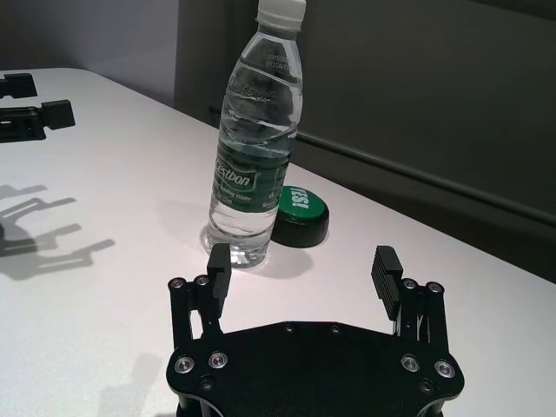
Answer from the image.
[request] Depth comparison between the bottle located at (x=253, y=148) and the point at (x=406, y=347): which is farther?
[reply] The bottle located at (x=253, y=148).
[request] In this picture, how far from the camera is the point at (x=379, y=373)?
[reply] Roughly 10.0 centimetres.
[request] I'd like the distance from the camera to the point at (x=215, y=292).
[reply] Roughly 14.6 centimetres.
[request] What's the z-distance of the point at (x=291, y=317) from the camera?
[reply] Roughly 29.6 centimetres.
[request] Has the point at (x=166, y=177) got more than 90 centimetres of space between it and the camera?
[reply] No.
